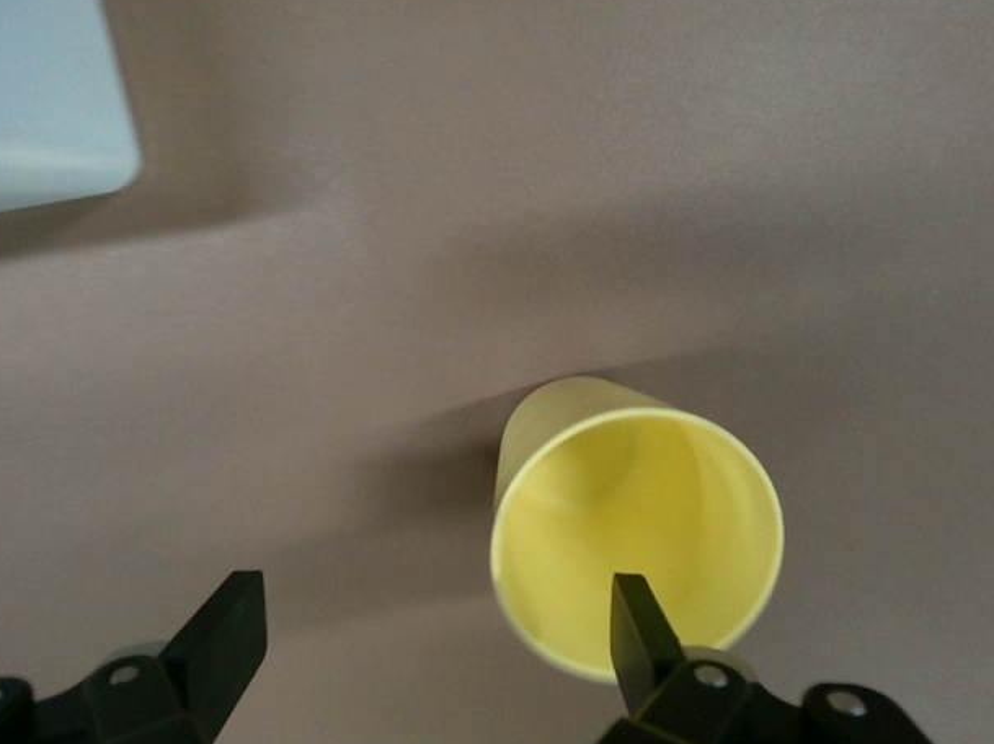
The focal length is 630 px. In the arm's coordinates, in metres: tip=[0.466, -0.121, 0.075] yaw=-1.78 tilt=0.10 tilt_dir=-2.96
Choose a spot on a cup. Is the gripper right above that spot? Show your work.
Cup: at (619, 482)
Where the gripper would land: (441, 500)
Gap right in the picture ≈ 0.067 m
Gap up in the picture ≈ 0.005 m
Picture right, in the arm's axes = (cos(yaw), sin(yaw)) = (cos(-1.78), sin(-1.78)) = (-0.208, -0.978)
Picture up, in the arm's axes = (-sin(yaw), cos(yaw)) = (0.978, -0.208)
Move = gap right × picture right + gap up × picture up = 0.067 × (-0.208, -0.978) + 0.005 × (0.978, -0.208) = (-0.009, -0.067) m
Target = tip + move = (0.466, -0.121) + (-0.009, -0.067) = (0.457, -0.188) m
Length of the move = √((-0.009)² + (-0.067)²) = 0.068 m
Lined up (within 0.02 m)? 0.068 ≥ 0.02, so no
